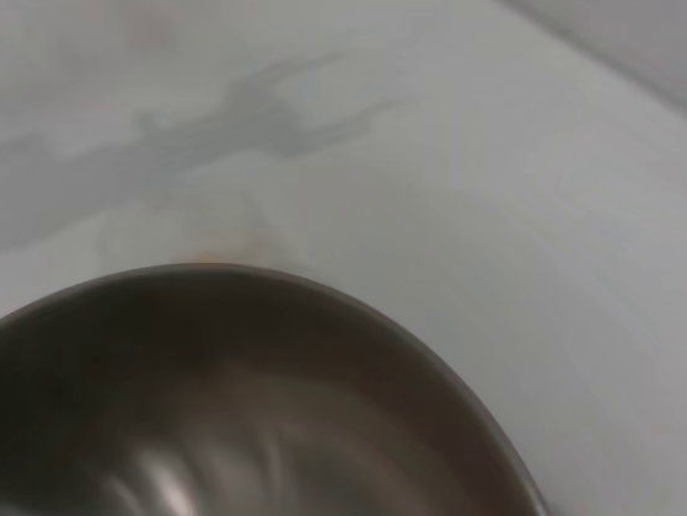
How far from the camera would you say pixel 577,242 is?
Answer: 0.383 m
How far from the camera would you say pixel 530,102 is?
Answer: 0.455 m
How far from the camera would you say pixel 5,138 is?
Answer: 0.475 m
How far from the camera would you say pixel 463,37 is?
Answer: 0.499 m
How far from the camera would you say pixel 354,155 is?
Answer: 0.442 m
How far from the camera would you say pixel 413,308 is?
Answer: 0.369 m
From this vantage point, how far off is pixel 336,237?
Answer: 0.403 m
